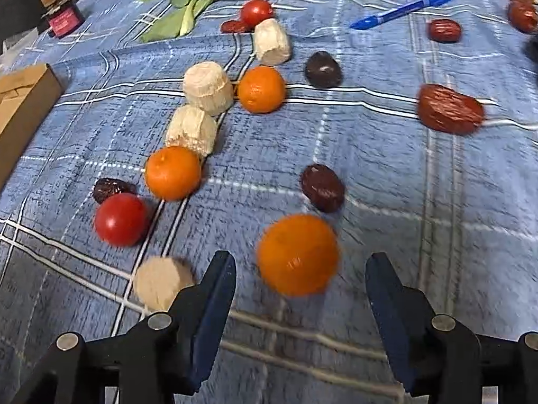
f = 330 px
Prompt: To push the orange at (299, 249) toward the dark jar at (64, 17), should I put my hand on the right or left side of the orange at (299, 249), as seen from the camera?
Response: right

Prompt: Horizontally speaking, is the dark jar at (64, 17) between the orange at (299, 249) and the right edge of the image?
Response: no

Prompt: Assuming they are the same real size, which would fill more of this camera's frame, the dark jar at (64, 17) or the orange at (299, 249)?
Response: the orange

